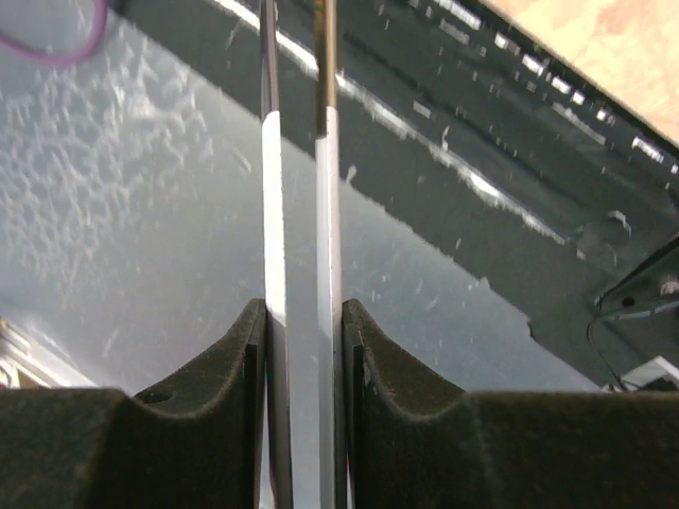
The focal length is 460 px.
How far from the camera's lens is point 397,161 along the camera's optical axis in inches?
10.55

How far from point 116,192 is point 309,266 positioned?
16.4 centimetres

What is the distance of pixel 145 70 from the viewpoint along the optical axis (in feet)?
0.94

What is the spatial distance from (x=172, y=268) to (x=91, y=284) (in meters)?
0.11

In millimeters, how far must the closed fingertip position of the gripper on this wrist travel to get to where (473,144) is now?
154

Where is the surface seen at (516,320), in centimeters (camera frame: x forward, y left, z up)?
(29.6, -11.2, -4.2)

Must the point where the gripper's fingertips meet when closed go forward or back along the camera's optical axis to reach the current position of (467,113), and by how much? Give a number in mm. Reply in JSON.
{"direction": "forward", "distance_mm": 98}

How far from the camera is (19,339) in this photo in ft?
1.67

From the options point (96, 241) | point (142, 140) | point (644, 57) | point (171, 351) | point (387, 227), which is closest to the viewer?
point (644, 57)

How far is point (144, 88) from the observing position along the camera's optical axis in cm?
29.4

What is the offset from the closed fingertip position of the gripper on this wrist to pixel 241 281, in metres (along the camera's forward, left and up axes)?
(0.204, 0.066, -0.003)

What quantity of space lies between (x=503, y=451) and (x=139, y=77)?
0.32m

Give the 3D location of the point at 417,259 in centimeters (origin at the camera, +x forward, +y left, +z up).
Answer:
(29.6, -4.9, -0.3)

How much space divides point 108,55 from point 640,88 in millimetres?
303

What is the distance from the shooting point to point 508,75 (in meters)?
0.23

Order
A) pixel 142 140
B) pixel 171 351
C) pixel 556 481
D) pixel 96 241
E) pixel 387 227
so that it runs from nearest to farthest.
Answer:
pixel 556 481
pixel 387 227
pixel 142 140
pixel 96 241
pixel 171 351

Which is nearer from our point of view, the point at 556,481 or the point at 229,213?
the point at 556,481

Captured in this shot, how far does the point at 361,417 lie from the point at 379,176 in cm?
20.3

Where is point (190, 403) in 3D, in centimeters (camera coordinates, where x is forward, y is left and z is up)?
(6.7, 2.2, -2.2)

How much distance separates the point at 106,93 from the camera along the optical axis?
0.998 ft

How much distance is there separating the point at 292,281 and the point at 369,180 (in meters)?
0.10

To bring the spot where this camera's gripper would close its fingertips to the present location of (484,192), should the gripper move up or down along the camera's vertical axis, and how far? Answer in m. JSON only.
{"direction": "up", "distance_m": 0.053}

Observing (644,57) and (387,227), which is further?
(387,227)

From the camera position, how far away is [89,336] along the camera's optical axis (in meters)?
0.46

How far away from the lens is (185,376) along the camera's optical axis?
0.272 feet

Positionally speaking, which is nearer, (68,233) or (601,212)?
(601,212)

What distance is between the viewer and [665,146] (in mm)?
229
